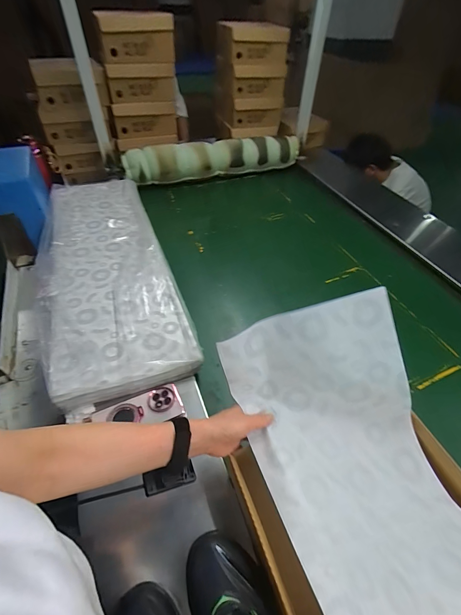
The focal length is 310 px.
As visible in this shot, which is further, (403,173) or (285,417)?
(403,173)

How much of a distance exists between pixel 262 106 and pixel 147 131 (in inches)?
21.06

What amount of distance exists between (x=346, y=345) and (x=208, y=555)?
346 millimetres

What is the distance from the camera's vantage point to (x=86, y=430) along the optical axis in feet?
1.211

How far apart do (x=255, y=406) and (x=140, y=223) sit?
0.728 metres

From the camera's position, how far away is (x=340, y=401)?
51.5 cm

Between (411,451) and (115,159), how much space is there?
1.389m

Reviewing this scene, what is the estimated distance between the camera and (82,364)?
0.621 meters

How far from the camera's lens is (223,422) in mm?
438

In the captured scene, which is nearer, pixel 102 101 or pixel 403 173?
pixel 102 101

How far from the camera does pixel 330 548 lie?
35.5cm

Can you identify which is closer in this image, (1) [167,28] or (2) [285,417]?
(2) [285,417]

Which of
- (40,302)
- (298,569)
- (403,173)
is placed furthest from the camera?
(403,173)

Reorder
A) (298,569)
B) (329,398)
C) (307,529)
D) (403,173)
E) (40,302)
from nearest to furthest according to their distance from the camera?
1. (307,529)
2. (298,569)
3. (329,398)
4. (40,302)
5. (403,173)

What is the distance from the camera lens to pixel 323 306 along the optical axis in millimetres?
450

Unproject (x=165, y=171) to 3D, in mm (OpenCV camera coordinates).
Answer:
(-264, -557, 1273)

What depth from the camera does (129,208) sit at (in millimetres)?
1062

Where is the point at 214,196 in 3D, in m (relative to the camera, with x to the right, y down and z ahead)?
(-0.063, -0.447, 1.251)

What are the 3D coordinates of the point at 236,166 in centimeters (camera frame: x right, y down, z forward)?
(2.9, -63.0, 138.4)

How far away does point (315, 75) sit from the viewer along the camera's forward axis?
1.379 metres

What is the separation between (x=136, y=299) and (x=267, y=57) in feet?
4.389

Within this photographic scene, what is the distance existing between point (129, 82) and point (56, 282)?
93.4 centimetres

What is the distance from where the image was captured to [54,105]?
1.182 meters
